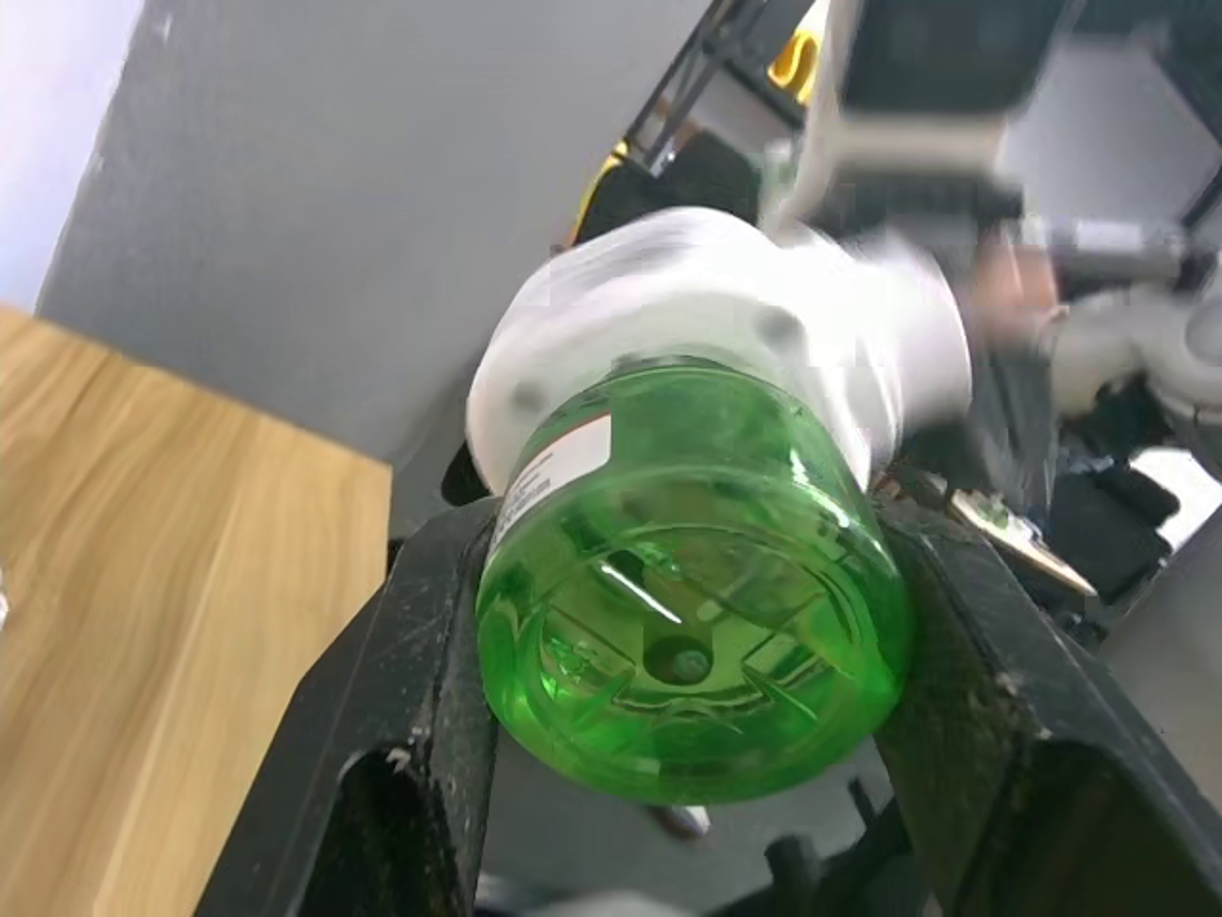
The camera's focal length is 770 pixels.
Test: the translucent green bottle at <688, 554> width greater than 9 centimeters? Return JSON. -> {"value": false}
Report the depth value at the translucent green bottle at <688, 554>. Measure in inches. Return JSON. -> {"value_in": 2.8}
